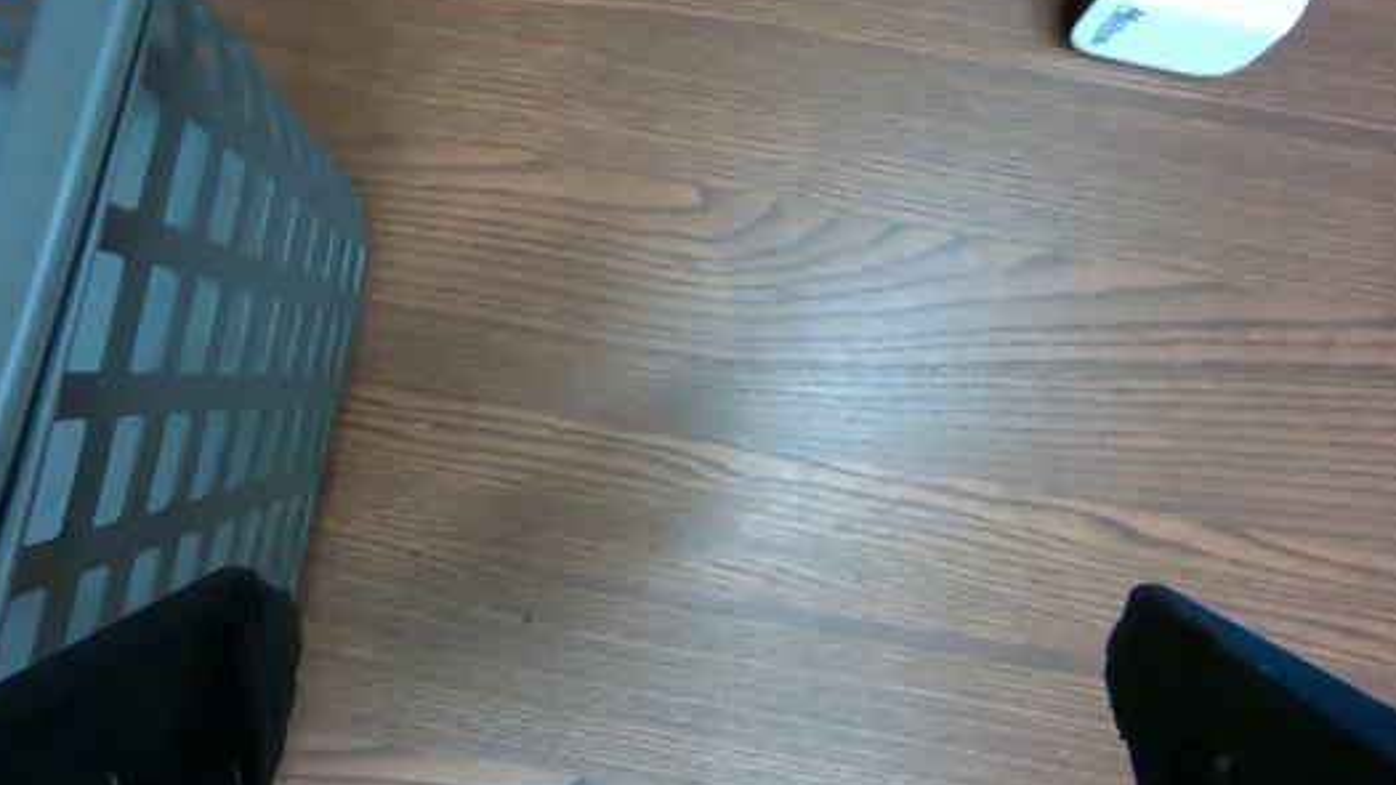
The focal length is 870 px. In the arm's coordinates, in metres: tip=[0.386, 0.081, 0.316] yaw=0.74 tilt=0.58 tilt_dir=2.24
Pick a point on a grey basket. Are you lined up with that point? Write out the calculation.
Grey basket: at (1, 235)
Spot straight below the gripper: (661, 466)
Error right in the picture ≈ -0.108 m
Error up in the picture ≈ 0.050 m
Picture right, in the arm's axes = (cos(yaw), sin(yaw)) = (cos(0.74), sin(0.74)) = (0.738, 0.674)
Picture up, in the arm's axes = (-sin(yaw), cos(yaw)) = (-0.674, 0.738)
Move = error right × picture right + error up × picture up = -0.108 × (0.738, 0.674) + 0.050 × (-0.674, 0.738) = (-0.113, -0.036) m
Goal = tip + move = (0.386, 0.081) + (-0.113, -0.036) = (0.273, 0.045) m
Distance to move = √((-0.113)² + (-0.036)²) = 0.119 m
Lined up (within 0.02 m)? 0.119 ≥ 0.02, so no
